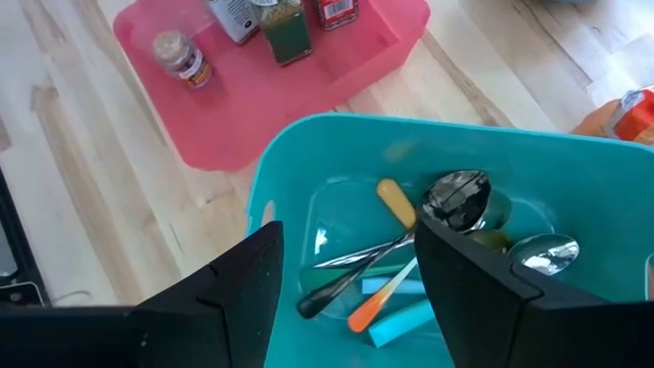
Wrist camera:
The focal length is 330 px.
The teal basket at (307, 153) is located 16.4 centimetres from the end effector's fingertips.
